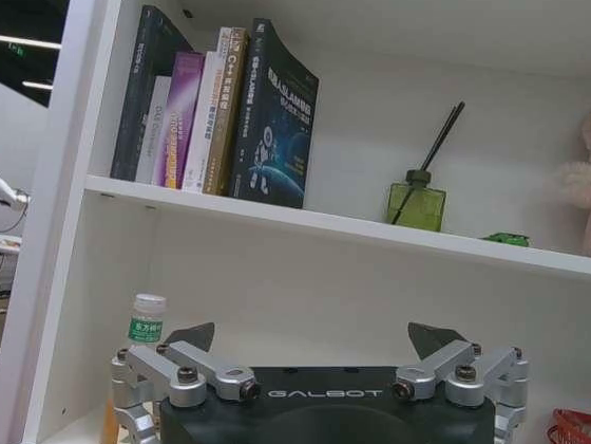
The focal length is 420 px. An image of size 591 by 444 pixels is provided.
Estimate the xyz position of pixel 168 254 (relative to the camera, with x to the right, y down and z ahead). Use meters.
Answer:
(-0.224, 0.057, 0.729)

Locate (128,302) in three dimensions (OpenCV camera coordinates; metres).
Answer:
(-0.274, 0.133, 0.672)

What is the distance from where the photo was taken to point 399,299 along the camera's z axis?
693 mm

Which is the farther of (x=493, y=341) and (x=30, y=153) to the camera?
(x=30, y=153)

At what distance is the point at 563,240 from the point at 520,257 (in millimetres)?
287

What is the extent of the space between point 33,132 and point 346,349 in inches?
187.12

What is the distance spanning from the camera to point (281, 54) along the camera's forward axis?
0.607m

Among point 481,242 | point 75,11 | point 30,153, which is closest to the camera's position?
point 481,242

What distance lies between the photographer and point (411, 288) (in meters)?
0.693

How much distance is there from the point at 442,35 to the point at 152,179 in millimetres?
479

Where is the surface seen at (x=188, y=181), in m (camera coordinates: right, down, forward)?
(-0.145, -0.054, 0.561)

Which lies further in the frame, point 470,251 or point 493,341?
point 493,341

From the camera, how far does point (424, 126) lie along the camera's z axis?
710 millimetres

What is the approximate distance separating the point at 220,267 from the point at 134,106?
11.64 inches

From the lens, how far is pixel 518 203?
689 mm

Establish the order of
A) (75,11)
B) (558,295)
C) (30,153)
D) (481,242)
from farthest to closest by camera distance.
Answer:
(30,153), (558,295), (75,11), (481,242)

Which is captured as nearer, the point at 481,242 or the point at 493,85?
the point at 481,242

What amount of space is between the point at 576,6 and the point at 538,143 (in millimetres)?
221

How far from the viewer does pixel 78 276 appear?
52.2cm

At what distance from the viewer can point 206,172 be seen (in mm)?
539

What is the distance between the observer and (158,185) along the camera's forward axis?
56.5 centimetres

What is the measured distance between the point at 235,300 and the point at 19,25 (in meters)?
5.338

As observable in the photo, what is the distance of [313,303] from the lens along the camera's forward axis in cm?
70.3
